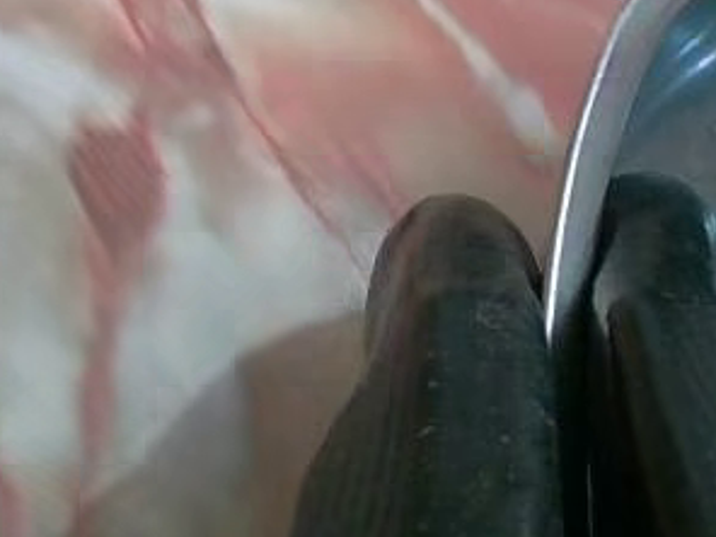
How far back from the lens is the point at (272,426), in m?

About 0.145 meters.

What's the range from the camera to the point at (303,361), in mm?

Roughly 153 millimeters from the viewpoint.

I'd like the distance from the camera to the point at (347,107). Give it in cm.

Somewhere near 18.6 centimeters.

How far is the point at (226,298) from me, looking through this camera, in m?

About 0.151 meters from the camera.

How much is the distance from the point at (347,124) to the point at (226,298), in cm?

Roughly 4.8 centimeters in a straight line.

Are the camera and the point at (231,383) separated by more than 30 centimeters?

No

